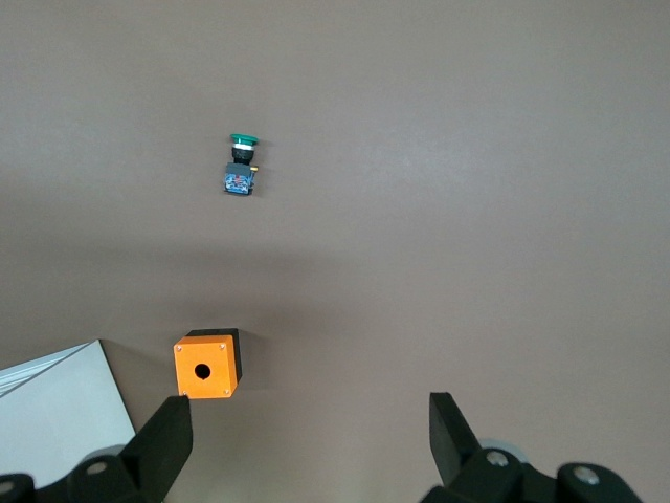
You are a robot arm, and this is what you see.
[request] Find the distance between the spot at pixel (510, 336) and the spot at pixel (634, 461). Report lengths in centimetres. Leave out the unit.
[reply] 28.2
[request] Find the distance between the spot at pixel (300, 208) and the spot at pixel (432, 168). Report lengths in centimetres. Leave out the unit.
[reply] 19.1
[request] Find the distance between the spot at pixel (406, 433) and the spot at pixel (281, 402). Report lengths in centimetres. Leave out the unit.
[reply] 19.7
[request] Need depth of the spot at pixel (406, 433) from the camera. Report lengths in centimetres. Leave out the unit.
[reply] 61.7
[request] Compute the depth of the spot at pixel (510, 336) in camera coordinates. Report lengths in centimetres. Leave out the unit.
[reply] 59.2
[request] what depth is the spot at pixel (634, 461) at
Report lengths in centimetres. Leave out the unit.
[reply] 61.5
